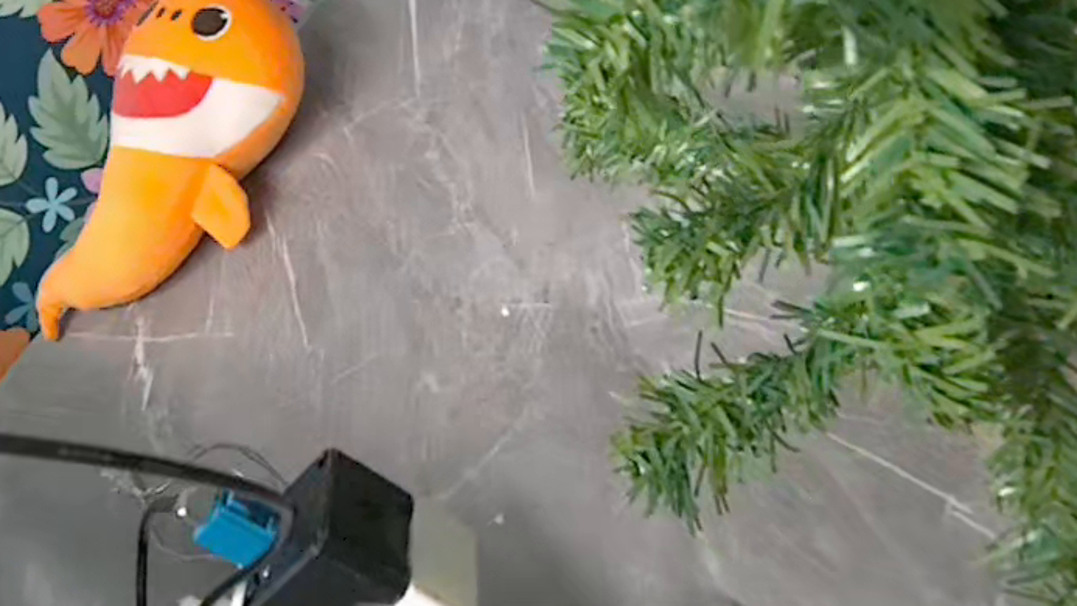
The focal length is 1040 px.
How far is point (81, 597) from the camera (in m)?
0.542
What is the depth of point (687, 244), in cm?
28.8
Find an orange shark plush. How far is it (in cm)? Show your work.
Pixel: (210, 78)
Endpoints: (110, 147), (247, 196)
Span in pixels = √((247 − 110)² + (196 − 147)²) = 145 px
Real span ≈ 8.3 cm
Depth = focal length × real span ÷ span in pixels = 1040 × 8.3 ÷ 145 = 59.5 cm
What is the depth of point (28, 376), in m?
0.656
